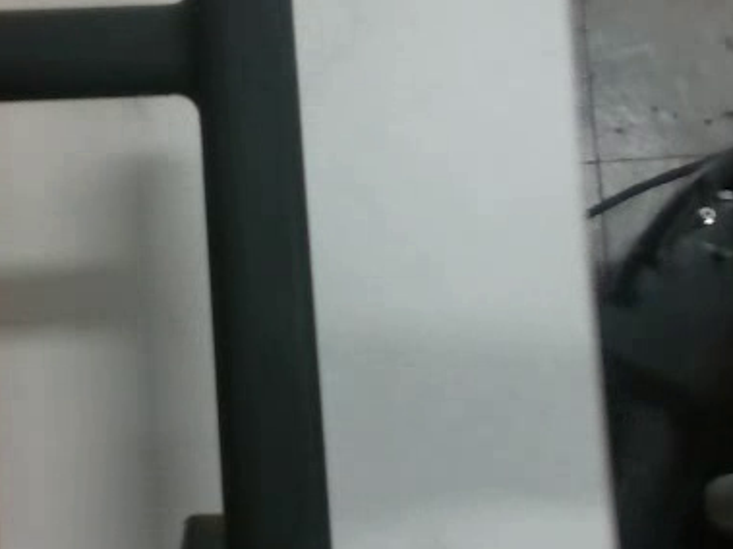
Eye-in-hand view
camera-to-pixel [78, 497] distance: 23.6 centimeters
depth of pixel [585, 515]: 24.9 centimeters
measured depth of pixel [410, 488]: 24.5 centimeters
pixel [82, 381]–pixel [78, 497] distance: 2.4 centimeters
